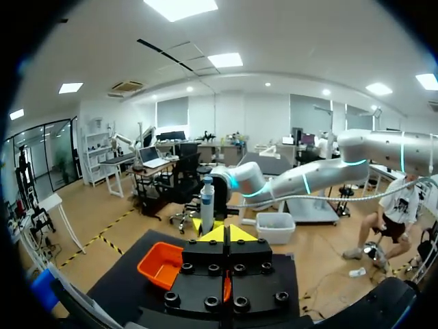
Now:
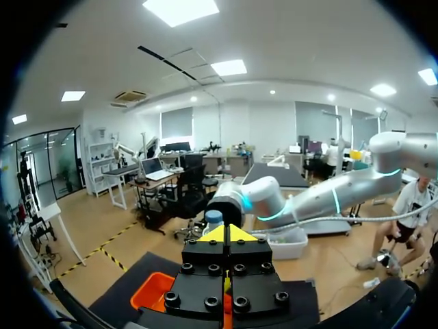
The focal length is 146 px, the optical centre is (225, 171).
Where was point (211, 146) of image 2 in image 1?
[206, 135]
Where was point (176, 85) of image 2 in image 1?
[173, 76]
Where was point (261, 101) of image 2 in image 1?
[256, 92]
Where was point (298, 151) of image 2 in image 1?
[291, 143]
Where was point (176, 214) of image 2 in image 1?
[172, 200]
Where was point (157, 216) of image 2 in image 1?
[153, 202]
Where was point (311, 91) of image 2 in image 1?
[306, 85]
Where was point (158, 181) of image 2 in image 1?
[155, 169]
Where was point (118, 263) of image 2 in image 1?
[116, 249]
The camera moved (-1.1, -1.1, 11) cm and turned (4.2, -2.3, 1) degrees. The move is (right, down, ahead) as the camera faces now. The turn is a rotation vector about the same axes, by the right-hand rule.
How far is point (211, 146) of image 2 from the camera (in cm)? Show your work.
Match in image 1: (206, 135)
Lens distortion: small
With the camera's turn undone = (206, 135) rotated by (-4.2, 2.3, -1) degrees = (212, 147)
Disparity in x = 212 − 211 = 1 px, too small to triangulate
Depth by eye ≈ 425.6 cm
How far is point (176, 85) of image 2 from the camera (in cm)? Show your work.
Match in image 1: (173, 76)
Lens distortion: too large to triangulate
Depth by eye ≈ 296.5 cm
